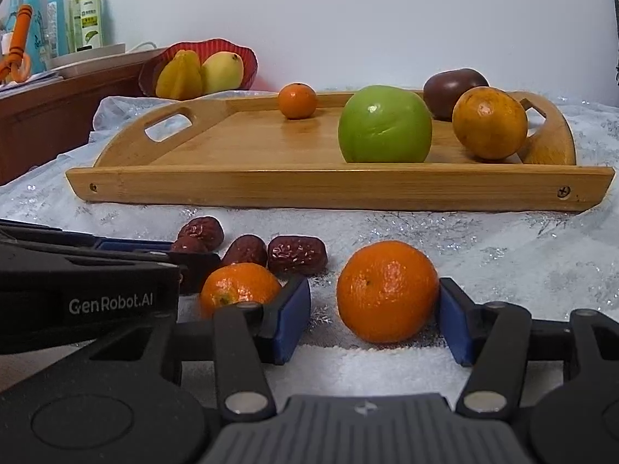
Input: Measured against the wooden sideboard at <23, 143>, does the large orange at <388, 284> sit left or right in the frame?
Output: right
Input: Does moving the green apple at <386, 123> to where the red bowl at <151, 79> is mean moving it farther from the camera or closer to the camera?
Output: farther
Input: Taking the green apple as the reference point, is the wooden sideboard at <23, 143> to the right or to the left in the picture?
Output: left
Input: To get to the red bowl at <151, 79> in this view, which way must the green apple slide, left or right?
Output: left
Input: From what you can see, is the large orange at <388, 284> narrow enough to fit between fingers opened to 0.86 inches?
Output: Nope
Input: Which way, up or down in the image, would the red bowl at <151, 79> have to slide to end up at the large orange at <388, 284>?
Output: down
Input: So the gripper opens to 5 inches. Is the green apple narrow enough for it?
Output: Yep
